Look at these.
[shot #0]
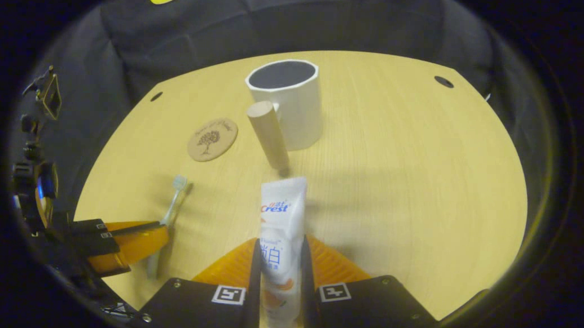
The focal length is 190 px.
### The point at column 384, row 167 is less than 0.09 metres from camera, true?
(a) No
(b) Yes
(a)

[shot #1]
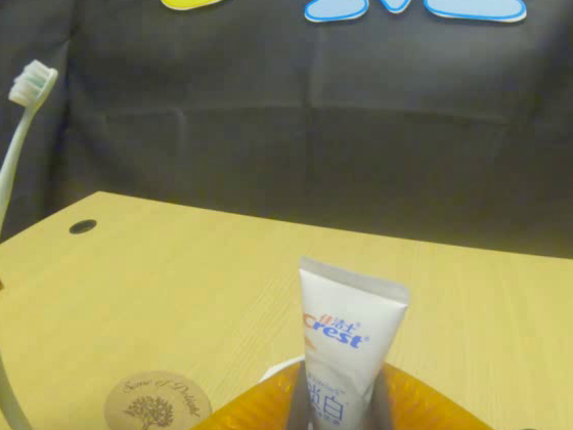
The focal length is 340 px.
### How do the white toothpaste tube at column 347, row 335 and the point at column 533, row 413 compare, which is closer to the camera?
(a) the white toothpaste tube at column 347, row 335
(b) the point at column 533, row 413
(a)

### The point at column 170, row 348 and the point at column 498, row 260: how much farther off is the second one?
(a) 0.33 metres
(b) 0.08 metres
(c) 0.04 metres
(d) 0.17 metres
(b)

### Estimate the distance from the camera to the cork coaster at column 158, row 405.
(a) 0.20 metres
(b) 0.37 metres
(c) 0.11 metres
(a)

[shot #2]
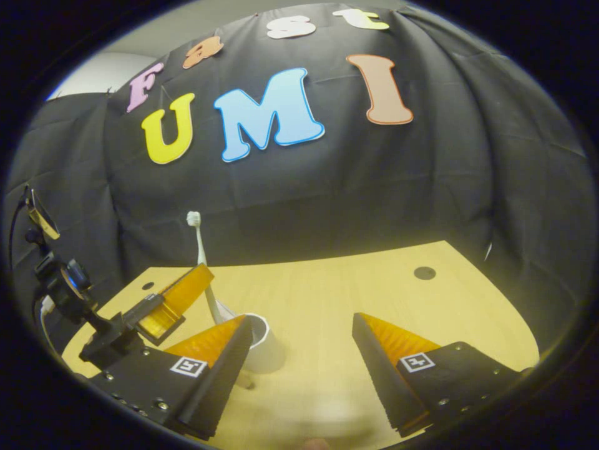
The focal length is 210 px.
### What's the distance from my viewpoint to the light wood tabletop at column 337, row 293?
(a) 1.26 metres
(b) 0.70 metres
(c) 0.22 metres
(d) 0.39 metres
(d)

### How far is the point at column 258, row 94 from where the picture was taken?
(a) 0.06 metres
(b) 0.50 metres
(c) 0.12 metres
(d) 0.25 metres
(b)

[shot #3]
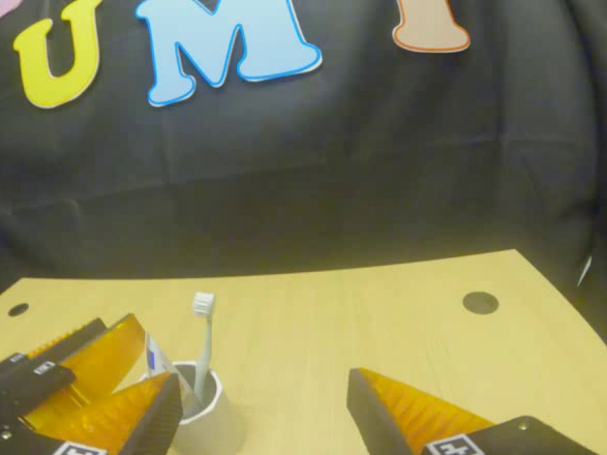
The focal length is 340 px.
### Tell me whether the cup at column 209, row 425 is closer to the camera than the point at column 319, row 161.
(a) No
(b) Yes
(b)

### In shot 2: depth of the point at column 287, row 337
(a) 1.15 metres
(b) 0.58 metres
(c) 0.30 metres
(c)

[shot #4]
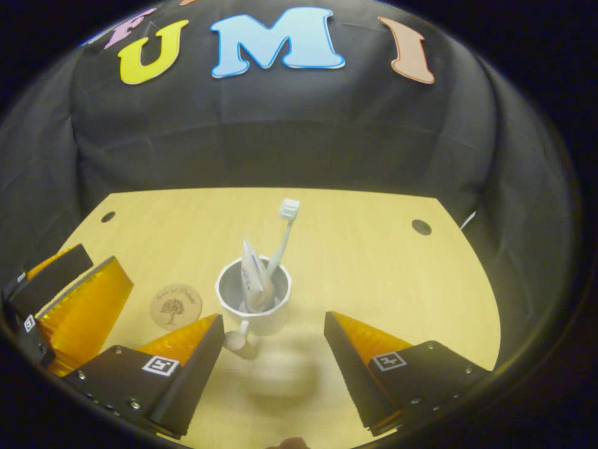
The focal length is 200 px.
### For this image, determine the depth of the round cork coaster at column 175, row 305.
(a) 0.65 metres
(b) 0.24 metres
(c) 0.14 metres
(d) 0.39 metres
(b)

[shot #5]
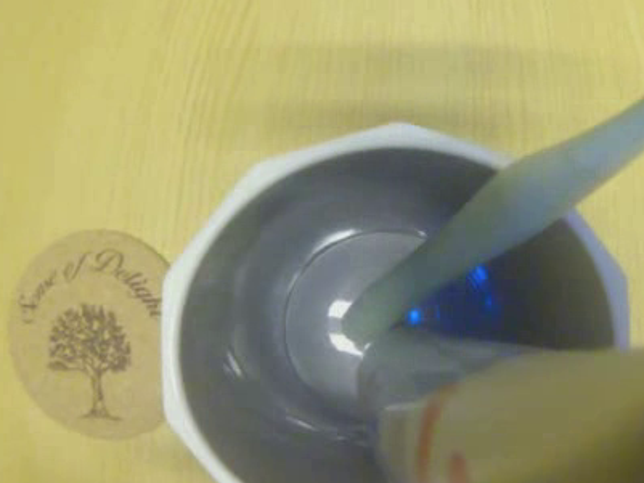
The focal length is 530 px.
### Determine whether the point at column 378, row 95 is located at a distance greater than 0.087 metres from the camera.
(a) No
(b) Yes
(b)

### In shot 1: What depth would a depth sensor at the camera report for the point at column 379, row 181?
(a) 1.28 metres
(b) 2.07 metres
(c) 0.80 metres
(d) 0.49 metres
(d)

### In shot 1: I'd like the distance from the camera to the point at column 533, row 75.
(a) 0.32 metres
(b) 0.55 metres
(a)

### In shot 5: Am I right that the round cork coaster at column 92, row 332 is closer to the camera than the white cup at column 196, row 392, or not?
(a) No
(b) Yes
(a)

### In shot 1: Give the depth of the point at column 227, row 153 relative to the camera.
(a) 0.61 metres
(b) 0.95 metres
(a)

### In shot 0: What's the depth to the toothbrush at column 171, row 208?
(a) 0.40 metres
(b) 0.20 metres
(b)

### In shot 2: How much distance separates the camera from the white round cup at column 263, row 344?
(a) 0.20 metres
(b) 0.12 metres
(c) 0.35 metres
(a)

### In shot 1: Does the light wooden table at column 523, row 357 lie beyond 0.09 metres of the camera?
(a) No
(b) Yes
(b)

